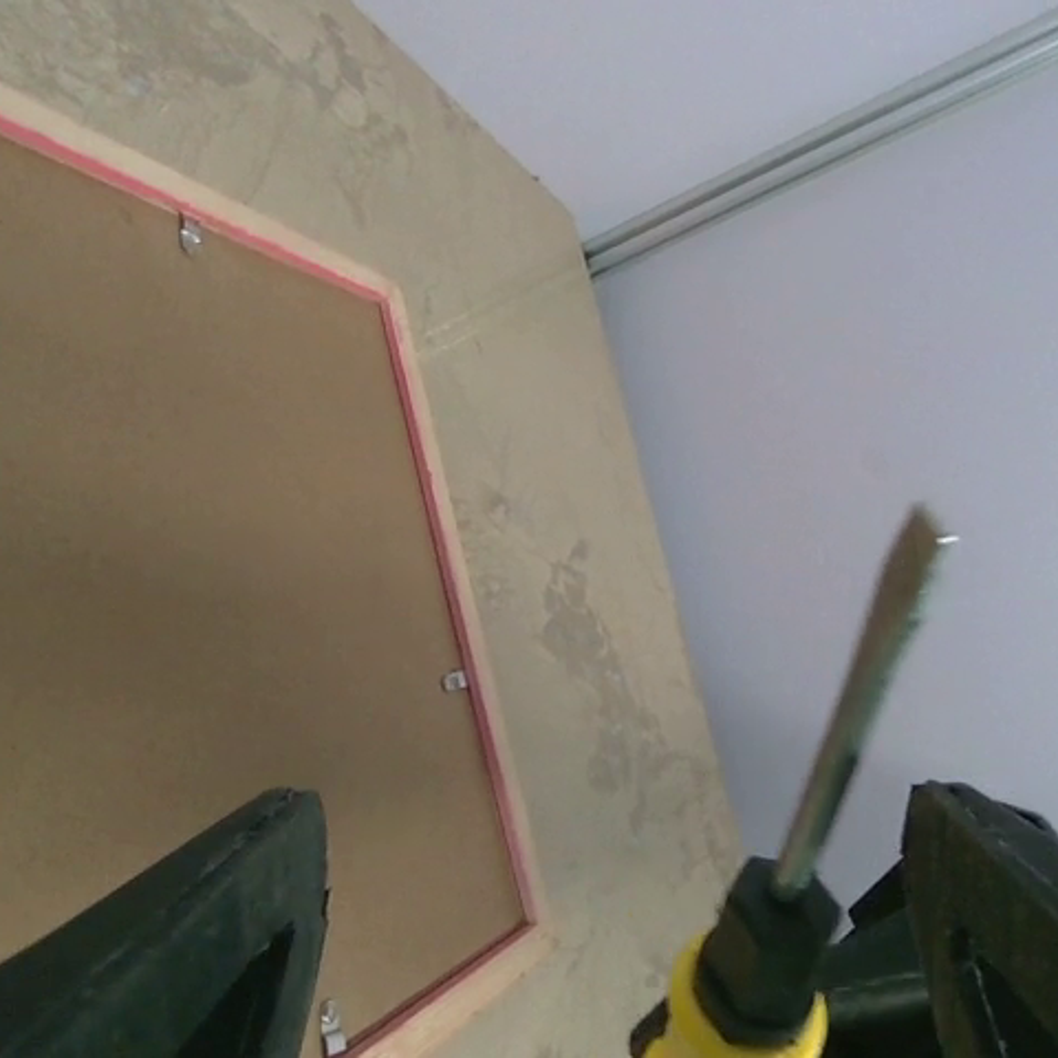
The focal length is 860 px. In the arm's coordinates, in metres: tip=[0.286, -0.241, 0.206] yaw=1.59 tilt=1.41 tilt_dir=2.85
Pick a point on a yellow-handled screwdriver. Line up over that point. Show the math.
Yellow-handled screwdriver: pixel (746, 1001)
Spot straight below the gripper: (616, 836)
Offset right in the image ≈ 0.019 m
Offset up in the image ≈ -0.013 m
Image right, in the arm's axes = (cos(yaw), sin(yaw)) = (cos(1.59), sin(1.59)) = (-0.019, 1.000)
Image up, in the arm's axes = (-sin(yaw), cos(yaw)) = (-1.000, -0.019)
Move = offset right × image right + offset up × image up = 0.019 × (-0.019, 1.000) + (-0.013) × (-1.000, -0.019) = (0.013, 0.019) m
New position = tip + move = (0.286, -0.241) + (0.013, 0.019) = (0.299, -0.222) m
Distance to move = √(0.013² + 0.019²) = 0.023 m
Lined up to begin with (within 0.02 m)? 0.023 ≥ 0.02, so no
